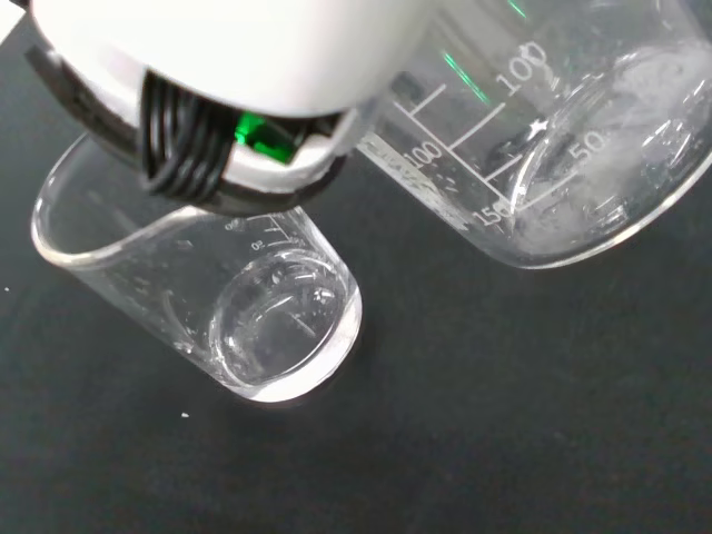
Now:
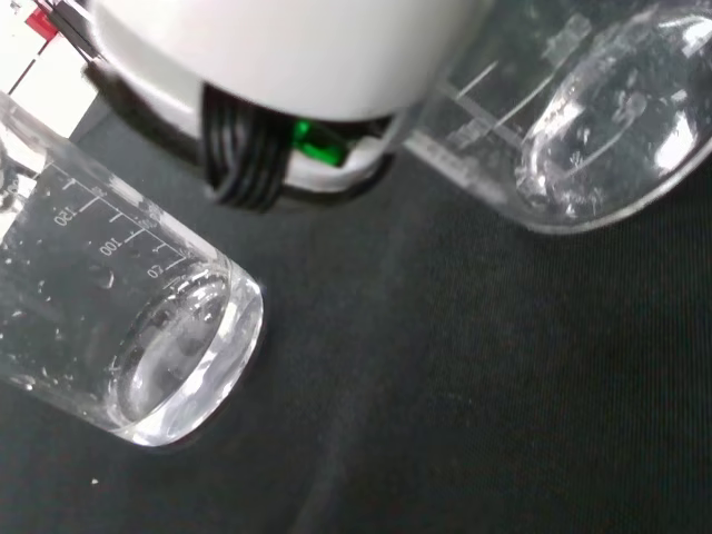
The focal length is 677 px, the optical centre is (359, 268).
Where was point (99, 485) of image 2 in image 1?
[192, 421]
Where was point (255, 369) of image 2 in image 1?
[357, 361]
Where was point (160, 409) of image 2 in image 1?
[279, 379]
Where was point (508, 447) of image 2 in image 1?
[601, 488]
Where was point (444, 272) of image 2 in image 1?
[544, 331]
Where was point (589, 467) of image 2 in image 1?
[662, 516]
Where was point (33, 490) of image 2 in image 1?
[104, 404]
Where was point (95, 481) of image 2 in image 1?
[186, 415]
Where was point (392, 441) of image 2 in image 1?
[500, 458]
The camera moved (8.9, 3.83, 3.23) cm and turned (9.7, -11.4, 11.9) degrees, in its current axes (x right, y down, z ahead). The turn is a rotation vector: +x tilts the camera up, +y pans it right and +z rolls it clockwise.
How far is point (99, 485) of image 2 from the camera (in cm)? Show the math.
In image 1: (192, 421)
Lens distortion: small
Without the rotation = (192, 421) rotated by (-9.7, 11.4, -11.9) degrees = (372, 560)
Shift in x = 372 - 99 = 273 px
Pixels from centre = 372 - 359 = 13 px
Depth = (focal length × move right - pixels from centre × move ahead) / shift = (677 × 8.9 - 13 × 3.23) / 273 = (6025.3 - 41.99) / 273 = 5983.31 / 273 = 21.9 cm
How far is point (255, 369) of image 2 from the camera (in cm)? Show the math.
In image 1: (357, 361)
Lens distortion: small
Without the rotation = (357, 361) rotated by (-9.7, 11.4, -11.9) degrees = (528, 469)
Shift in x = 528 - 255 = 273 px
Pixels from centre = 528 - 359 = 169 px
Depth = (focal length × move right - pixels from centre × move ahead) / shift = (677 × 8.9 - 169 × 3.23) / 273 = (6025.3 - 545.87) / 273 = 5479.43 / 273 = 20.1 cm
